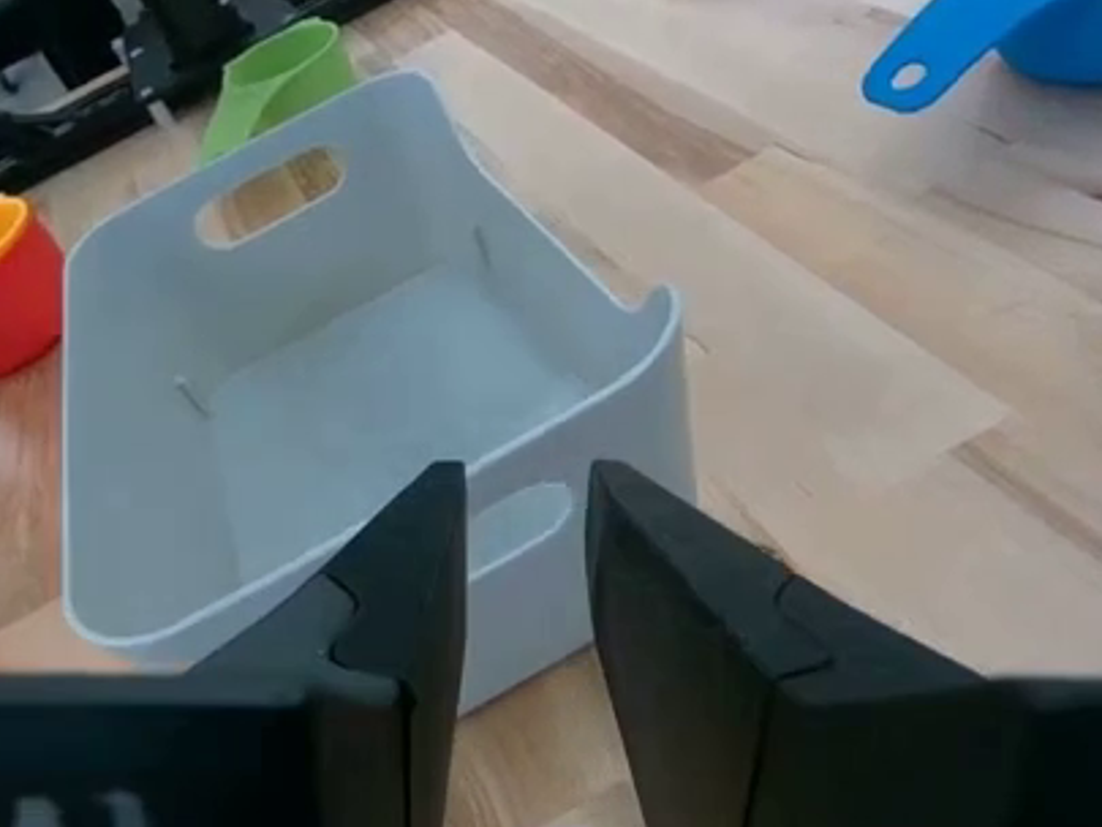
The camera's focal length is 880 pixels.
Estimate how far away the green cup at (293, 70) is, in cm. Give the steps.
True size ≈ 8.2 cm
Opposite edges: (215, 112), (342, 45)
Size in the image = √((342 - 215)² + (112 - 45)²) = 144 px
Distance from the camera = focal length · true size / size in the image = 880 · 8.2 / 144 = 50.1 cm
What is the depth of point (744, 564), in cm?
7.6
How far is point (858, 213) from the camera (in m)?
0.301
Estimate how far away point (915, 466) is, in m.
0.224
